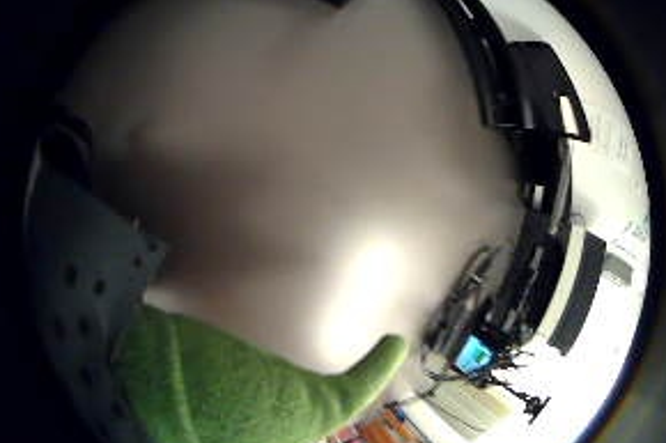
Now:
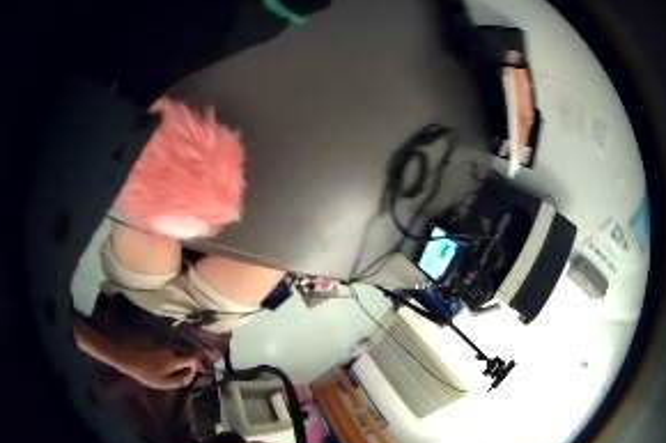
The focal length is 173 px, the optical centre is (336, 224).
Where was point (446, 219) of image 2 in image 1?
[483, 308]
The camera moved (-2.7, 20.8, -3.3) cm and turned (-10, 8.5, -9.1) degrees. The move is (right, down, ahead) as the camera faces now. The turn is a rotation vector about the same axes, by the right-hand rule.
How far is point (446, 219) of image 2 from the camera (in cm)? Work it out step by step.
Same point in image 1: (483, 308)
Lens distortion: too large to triangulate
Depth by eye ~ 42.5 cm
